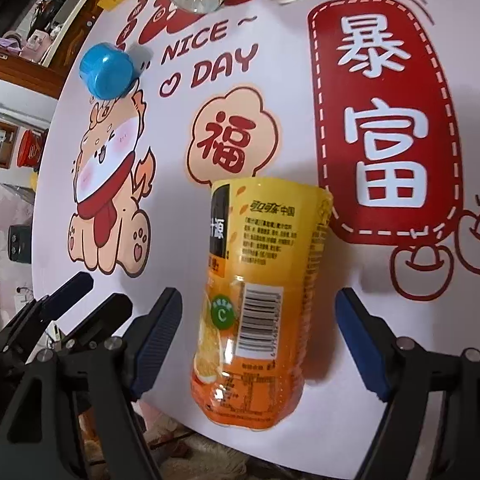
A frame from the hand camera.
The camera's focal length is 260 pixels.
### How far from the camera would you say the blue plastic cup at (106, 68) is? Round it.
9 inches

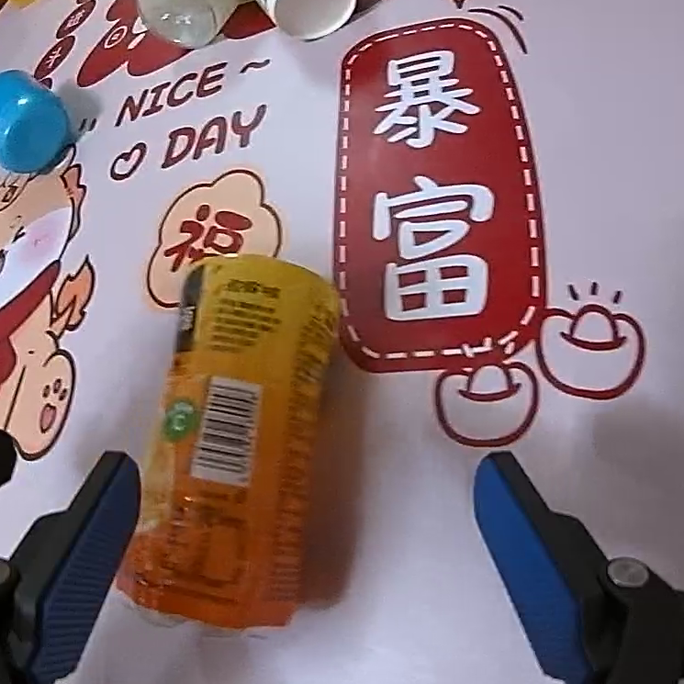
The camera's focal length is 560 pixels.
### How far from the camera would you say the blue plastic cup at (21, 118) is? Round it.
14 inches

